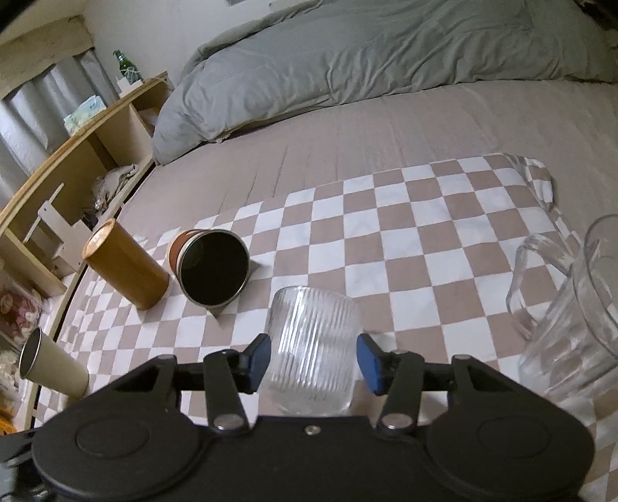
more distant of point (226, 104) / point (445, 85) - Point (226, 104)
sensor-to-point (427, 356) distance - 20.5 centimeters
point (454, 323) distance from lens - 21.2 centimeters
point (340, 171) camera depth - 53.6 centimeters
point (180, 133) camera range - 82.1 centimeters
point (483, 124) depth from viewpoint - 49.8 centimeters
